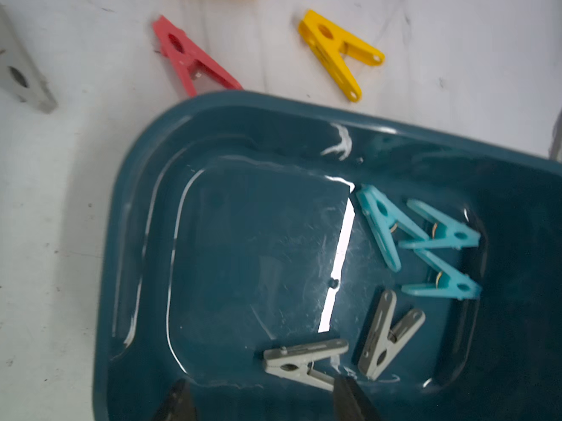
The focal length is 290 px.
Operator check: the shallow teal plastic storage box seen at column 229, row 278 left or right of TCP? Left.
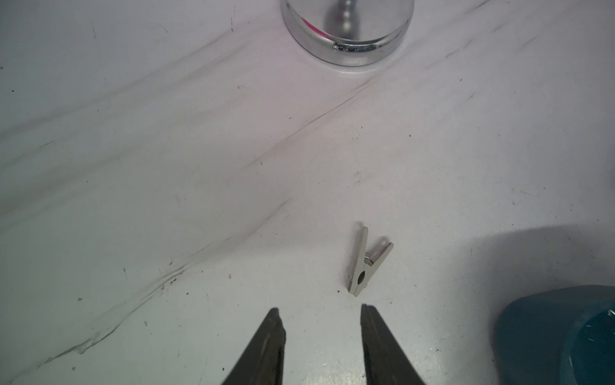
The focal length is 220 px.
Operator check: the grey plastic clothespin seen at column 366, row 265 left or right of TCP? Right.
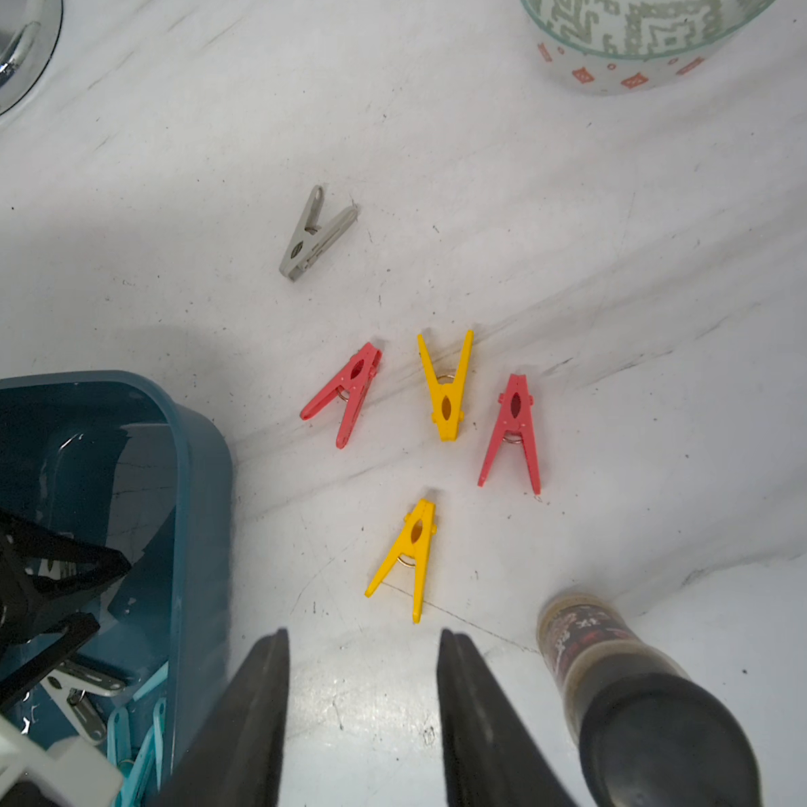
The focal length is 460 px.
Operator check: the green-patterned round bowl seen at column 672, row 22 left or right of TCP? Right.
